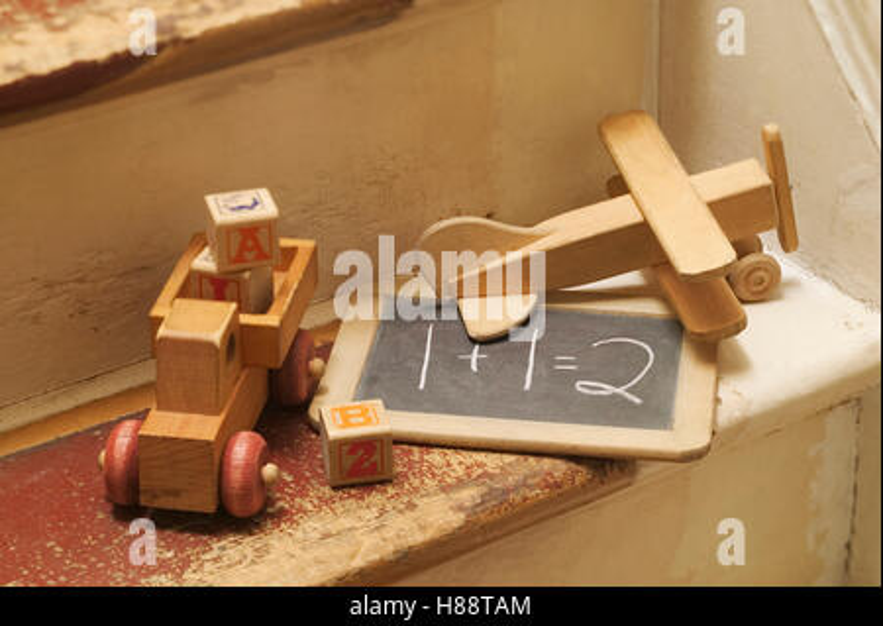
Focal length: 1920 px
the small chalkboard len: 0.196 metres
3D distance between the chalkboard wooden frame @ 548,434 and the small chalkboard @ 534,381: 0.044 metres
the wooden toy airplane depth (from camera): 0.996 metres
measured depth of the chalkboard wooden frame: 0.929 metres
